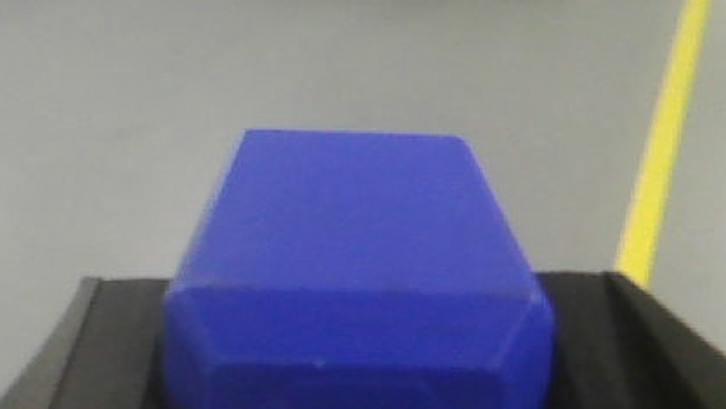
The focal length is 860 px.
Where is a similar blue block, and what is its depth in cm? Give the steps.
Location: (359, 318)
Edge pixels: (163, 337), (551, 337)
Apparent size = 551 - 163 = 388 px
Real size ≈ 4.3 cm
Depth = focal length × real size / apparent size = 860 × 4.3 / 388 = 9.5 cm
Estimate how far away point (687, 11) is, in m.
2.351
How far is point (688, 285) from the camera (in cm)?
149.9
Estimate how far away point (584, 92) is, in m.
2.030
